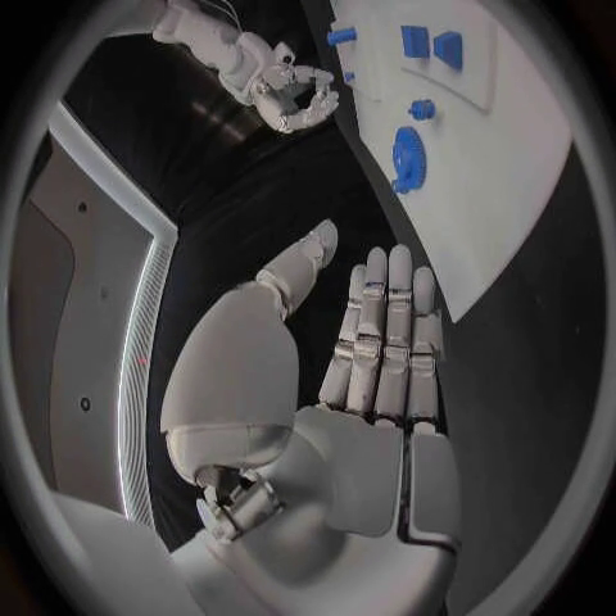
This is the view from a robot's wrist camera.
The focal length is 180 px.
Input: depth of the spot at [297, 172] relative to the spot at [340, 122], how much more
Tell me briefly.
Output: 18.8 inches more distance.
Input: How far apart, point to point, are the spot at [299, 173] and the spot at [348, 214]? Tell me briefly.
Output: Somewhere around 17.6 inches.
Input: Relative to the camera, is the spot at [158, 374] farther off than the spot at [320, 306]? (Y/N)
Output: Y
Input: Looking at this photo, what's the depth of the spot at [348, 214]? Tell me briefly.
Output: About 28.2 inches.
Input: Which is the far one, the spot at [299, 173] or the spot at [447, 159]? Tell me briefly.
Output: Probably the spot at [299, 173].
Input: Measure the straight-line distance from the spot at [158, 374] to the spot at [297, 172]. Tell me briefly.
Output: Around 58.3 inches.
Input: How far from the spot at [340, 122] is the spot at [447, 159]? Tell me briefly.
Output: Around 21.8 inches, point to point.
